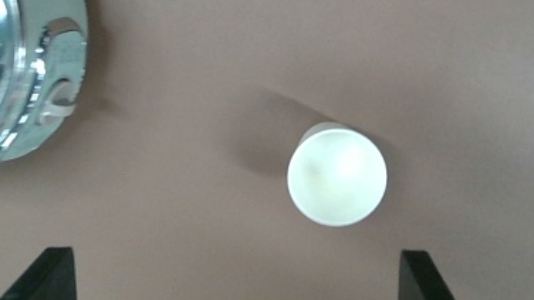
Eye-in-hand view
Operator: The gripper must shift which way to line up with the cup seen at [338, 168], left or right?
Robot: right
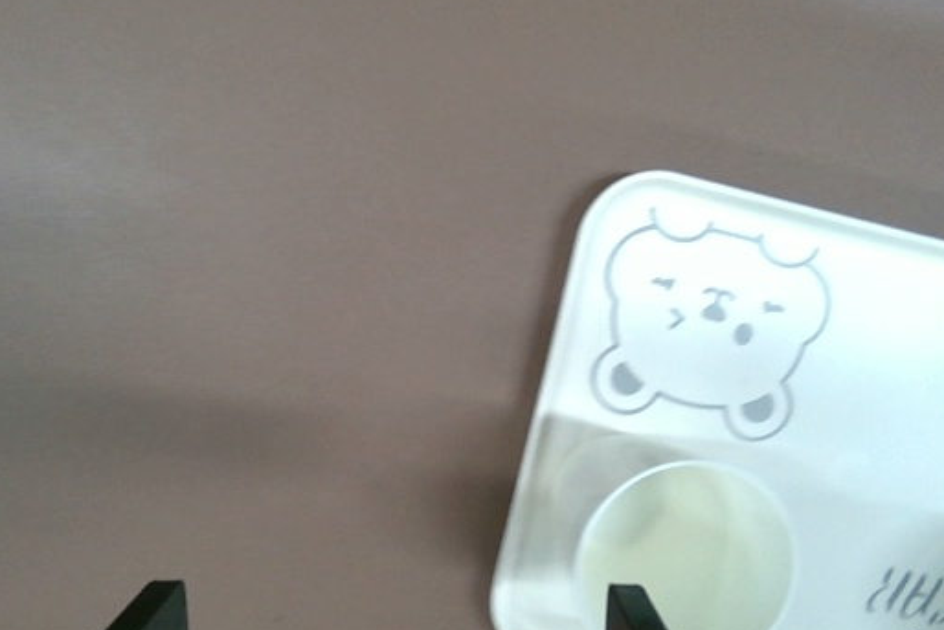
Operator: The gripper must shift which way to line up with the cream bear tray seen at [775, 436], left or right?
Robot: right
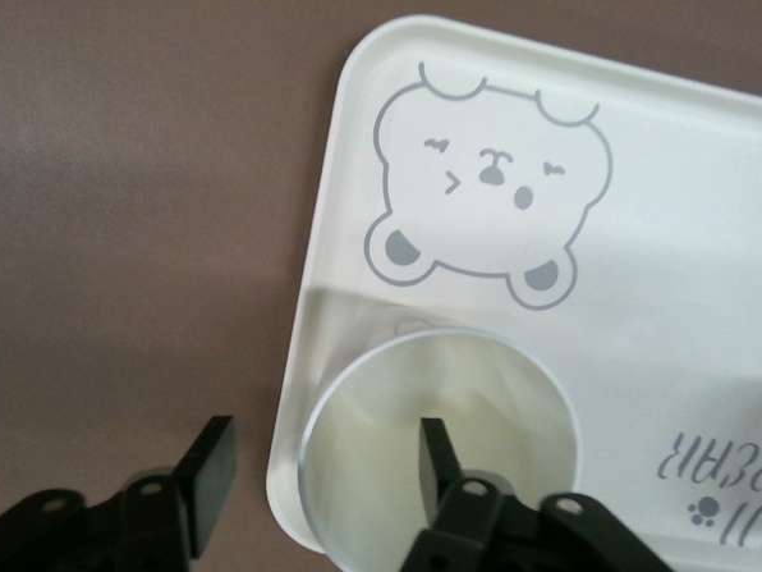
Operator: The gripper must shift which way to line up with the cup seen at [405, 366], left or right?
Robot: right
